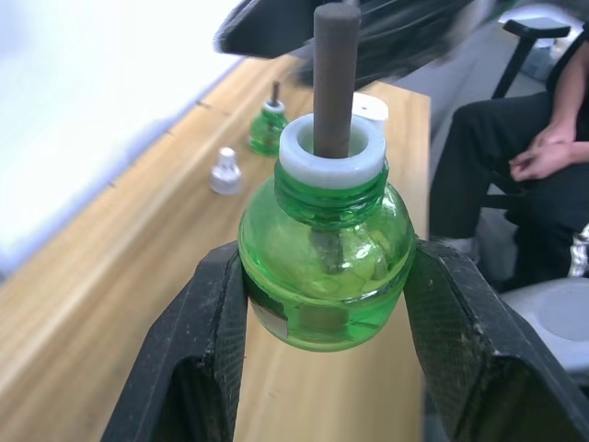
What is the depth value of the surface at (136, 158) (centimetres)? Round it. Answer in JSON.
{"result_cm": 36}
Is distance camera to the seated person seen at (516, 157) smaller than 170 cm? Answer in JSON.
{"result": true}
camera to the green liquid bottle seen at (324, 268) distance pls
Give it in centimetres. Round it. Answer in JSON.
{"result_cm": 7}
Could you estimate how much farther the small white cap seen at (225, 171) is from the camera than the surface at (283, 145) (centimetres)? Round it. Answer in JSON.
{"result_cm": 26}
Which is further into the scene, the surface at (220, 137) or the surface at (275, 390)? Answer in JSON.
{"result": "surface at (220, 137)"}
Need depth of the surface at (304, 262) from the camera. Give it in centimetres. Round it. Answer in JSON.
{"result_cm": 8}
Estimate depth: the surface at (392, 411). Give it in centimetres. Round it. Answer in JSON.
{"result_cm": 22}
